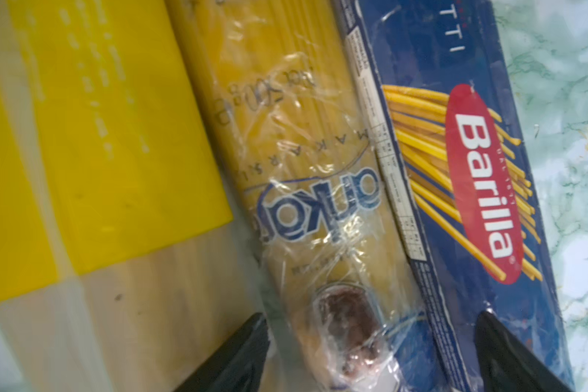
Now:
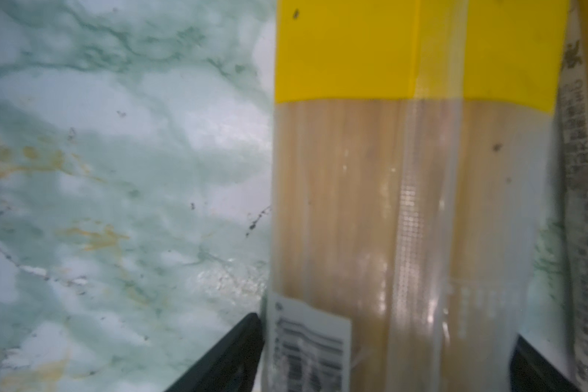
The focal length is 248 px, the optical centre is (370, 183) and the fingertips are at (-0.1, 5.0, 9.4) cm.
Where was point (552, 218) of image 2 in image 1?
[262, 281]
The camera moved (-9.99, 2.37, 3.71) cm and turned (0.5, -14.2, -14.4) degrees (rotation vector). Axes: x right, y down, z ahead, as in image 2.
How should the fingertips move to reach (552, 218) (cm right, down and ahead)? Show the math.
Same point in image 1: (262, 281)
Lens distortion: small
Corrected for the turn = (262, 281) rotated by (-0.5, 14.2, 14.4) degrees = (309, 255)
Parallax in x = 309 - 552 = -243 px
Pixels from centre = 309 - 370 = -61 px
Depth = (focal length * move right - pixels from centre * move ahead) / parallax = (248 * (-9.99) - (-61) * 3.71) / (-243) = (-2477.52 - (-226.31)) / (-243) = -2251.21 / (-243) = 9.3 cm
Right of the camera = (x - centre x) * depth / focal length = (552 - 370) * 9.3 / 248 = 6.8 cm
Down from the camera = (y - centre y) * depth / focal length = (218 - 183) * 9.3 / 248 = 1.3 cm
From the fingertips = (right, down, depth) - fingertips = (6.8, 1.3, 9.3) - (-0.1, 5.0, 9.4) = (6.9, -3.7, -0.1) cm
Is that point where the fingertips would close? no
